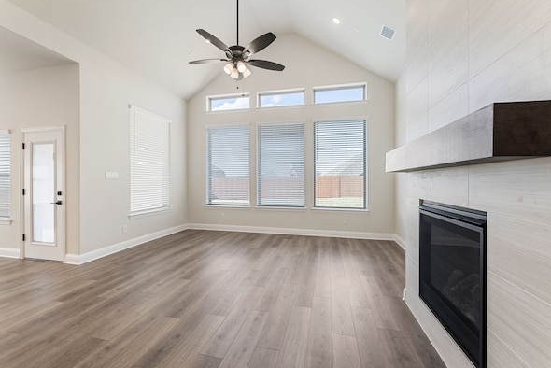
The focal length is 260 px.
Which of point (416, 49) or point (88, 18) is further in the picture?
point (88, 18)

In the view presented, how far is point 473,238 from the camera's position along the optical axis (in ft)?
4.92

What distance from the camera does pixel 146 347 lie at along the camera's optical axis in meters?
1.94

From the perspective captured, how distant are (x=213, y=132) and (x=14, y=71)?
150 inches

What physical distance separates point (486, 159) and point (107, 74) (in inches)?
216

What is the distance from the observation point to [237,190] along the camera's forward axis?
666 centimetres

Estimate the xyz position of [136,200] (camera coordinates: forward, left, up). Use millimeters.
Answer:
(5227, 2883, -338)

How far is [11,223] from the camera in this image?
4419 millimetres

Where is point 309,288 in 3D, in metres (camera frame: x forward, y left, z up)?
(3.13, -0.41, -1.27)

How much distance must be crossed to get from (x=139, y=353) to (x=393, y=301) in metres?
2.46

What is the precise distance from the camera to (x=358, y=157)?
5924 millimetres

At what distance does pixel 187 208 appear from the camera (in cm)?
698

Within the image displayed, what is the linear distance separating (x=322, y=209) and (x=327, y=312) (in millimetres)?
3648

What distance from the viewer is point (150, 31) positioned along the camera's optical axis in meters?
4.49

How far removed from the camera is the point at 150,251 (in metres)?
4.67

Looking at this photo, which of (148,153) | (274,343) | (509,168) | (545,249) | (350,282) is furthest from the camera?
(148,153)

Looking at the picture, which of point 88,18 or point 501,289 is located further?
point 88,18

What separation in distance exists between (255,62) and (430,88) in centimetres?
253

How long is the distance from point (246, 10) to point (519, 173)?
559 cm

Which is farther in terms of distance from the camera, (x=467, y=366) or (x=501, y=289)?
(x=467, y=366)

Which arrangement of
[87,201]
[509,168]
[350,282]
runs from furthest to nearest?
[87,201] > [350,282] > [509,168]

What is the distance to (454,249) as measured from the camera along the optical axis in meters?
1.73

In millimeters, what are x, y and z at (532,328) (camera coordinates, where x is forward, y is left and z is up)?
(1013, -990, -557)
